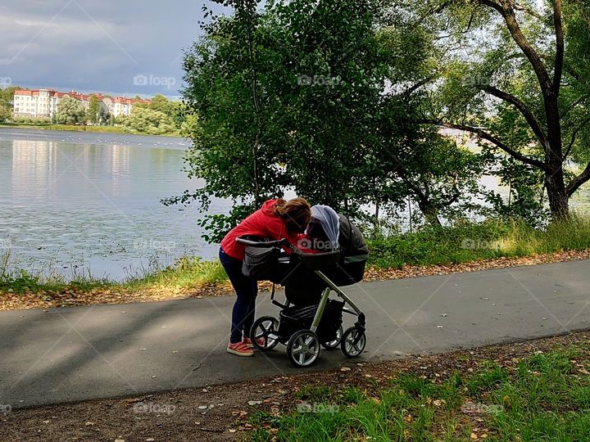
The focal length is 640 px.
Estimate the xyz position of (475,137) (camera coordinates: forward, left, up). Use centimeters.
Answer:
(2110, -597, 277)

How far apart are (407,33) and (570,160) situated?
12.3 meters

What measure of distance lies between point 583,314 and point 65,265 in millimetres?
12204

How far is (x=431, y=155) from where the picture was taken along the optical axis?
19.1 m

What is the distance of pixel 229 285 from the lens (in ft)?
31.8

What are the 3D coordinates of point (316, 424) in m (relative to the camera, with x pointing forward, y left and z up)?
(4.58, -0.16, -1.46)

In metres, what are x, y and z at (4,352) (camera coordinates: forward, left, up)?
(6.13, 2.77, -1.25)

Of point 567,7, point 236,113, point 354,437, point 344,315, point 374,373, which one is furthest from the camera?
point 567,7

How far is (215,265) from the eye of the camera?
10.8 m

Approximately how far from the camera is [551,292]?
9597mm

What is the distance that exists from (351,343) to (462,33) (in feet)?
48.1

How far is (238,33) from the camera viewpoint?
13.4m

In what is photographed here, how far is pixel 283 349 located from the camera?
21.8 ft

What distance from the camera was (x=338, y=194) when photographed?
15.4 m

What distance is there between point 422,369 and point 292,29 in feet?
33.8

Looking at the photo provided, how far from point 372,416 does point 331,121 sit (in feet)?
35.5

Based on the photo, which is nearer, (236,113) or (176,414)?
(176,414)

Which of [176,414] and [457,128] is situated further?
[457,128]

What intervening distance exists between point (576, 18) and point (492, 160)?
522cm

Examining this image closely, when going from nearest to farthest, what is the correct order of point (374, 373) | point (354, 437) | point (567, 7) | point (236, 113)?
1. point (354, 437)
2. point (374, 373)
3. point (236, 113)
4. point (567, 7)

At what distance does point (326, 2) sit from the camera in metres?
14.5

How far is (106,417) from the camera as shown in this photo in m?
4.82

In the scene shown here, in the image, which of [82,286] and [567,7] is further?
[567,7]
